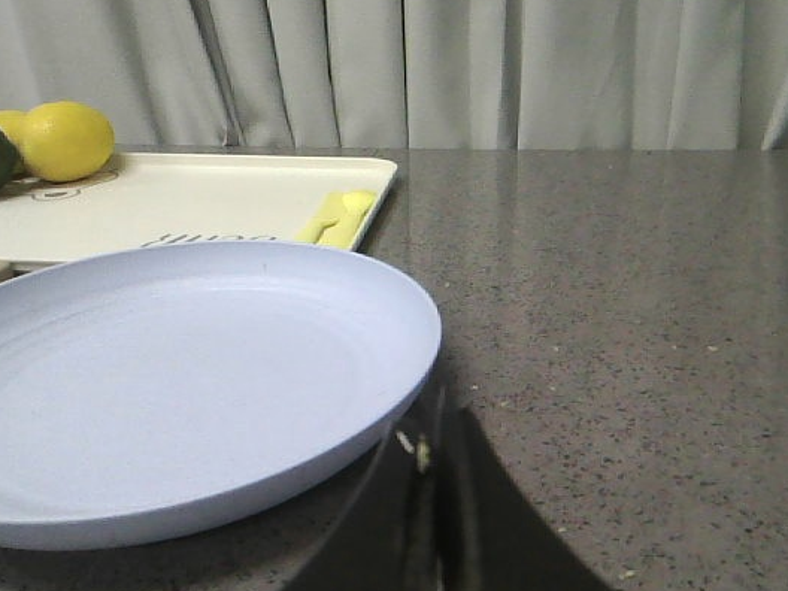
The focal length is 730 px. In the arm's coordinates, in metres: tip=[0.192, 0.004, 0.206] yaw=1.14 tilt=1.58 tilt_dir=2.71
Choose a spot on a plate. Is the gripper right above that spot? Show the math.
Plate: pixel (145, 396)
Going straight down, the gripper lands: below the picture
Error right in the picture ≈ -0.126 m
Error up in the picture ≈ 0.179 m
Picture right, in the arm's axes = (cos(yaw), sin(yaw)) = (cos(1.14), sin(1.14)) = (0.418, 0.909)
Picture up, in the arm's axes = (-sin(yaw), cos(yaw)) = (-0.909, 0.418)
Move = error right × picture right + error up × picture up = -0.126 × (0.418, 0.909) + 0.179 × (-0.909, 0.418) = (-0.215, -0.040) m
Target = tip + move = (0.192, 0.004) + (-0.215, -0.040) = (-0.023, -0.036) m
Distance to move = √((-0.215)² + (-0.040)²) = 0.219 m
Lined up (within 0.02 m)? 0.219 ≥ 0.02, so no
